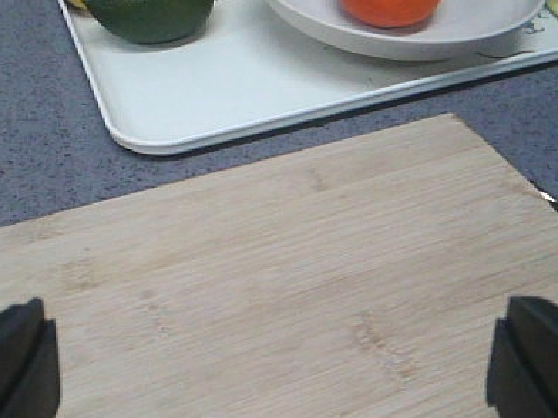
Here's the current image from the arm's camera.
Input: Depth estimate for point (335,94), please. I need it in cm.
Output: 42.5 cm.
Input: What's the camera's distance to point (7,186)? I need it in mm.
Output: 364 mm.
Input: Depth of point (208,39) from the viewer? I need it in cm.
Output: 47.4 cm.
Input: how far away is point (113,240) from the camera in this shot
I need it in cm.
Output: 31.5 cm.
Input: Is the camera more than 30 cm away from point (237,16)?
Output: Yep.
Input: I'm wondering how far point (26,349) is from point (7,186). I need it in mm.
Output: 286 mm.
